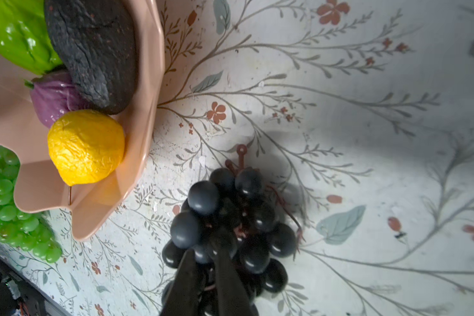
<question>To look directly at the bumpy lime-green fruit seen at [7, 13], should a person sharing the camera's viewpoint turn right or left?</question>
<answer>left</answer>
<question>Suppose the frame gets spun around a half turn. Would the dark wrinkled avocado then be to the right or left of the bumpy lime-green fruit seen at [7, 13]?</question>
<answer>left</answer>
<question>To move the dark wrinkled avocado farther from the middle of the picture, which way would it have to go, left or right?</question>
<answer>left</answer>
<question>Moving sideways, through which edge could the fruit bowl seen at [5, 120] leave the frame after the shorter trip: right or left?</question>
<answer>left</answer>
